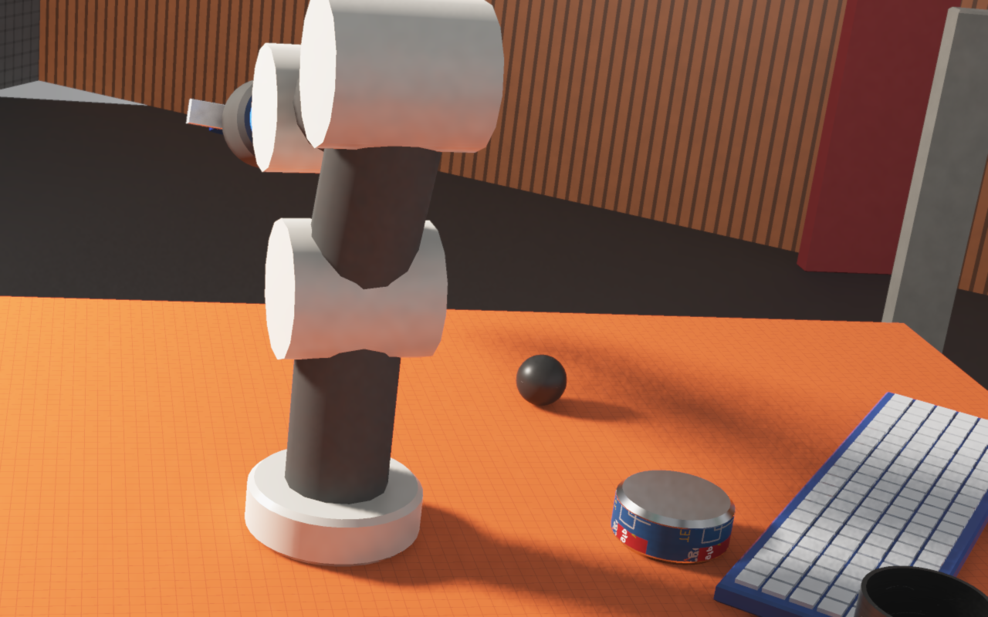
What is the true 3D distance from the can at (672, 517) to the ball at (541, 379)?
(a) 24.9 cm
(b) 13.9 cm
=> a
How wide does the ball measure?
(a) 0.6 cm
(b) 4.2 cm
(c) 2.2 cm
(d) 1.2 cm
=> b
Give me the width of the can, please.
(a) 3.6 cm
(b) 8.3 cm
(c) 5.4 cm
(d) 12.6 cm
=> b
